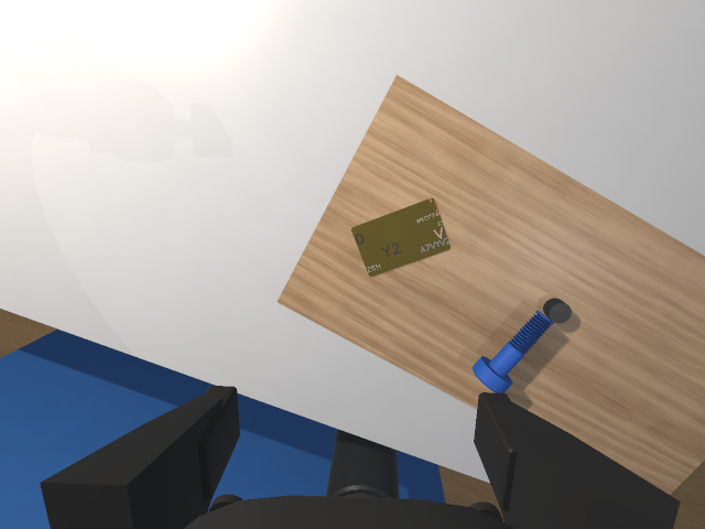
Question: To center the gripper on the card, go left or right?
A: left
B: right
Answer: B

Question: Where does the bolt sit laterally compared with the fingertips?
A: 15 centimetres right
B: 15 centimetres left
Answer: A

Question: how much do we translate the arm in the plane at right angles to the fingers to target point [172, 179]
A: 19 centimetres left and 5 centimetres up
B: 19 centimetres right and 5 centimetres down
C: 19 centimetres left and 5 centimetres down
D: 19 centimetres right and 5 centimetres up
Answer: A

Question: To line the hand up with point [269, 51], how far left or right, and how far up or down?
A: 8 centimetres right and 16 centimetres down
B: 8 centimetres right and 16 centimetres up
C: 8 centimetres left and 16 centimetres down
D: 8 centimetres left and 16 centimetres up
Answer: D

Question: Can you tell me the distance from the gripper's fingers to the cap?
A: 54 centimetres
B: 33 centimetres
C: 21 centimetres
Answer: B

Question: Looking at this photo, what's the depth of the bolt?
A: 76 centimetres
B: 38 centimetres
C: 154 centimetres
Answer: B

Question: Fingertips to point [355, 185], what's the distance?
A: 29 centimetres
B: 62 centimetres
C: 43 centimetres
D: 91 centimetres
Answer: A

